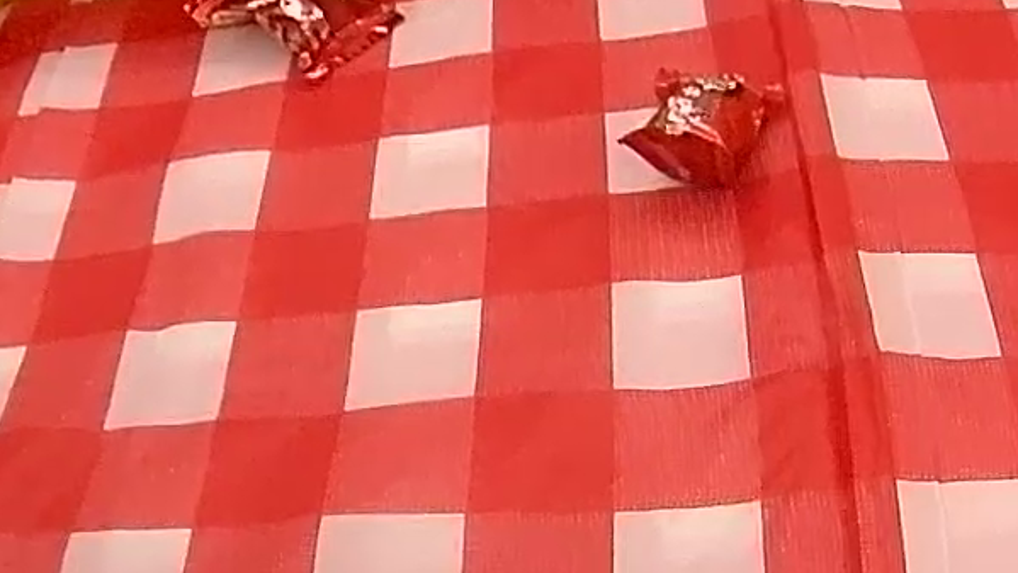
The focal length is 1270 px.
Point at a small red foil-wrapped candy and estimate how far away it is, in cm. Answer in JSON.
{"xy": [706, 124], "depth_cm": 26.2}
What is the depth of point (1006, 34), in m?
0.277
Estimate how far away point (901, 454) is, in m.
0.223
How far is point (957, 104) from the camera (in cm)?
26.8
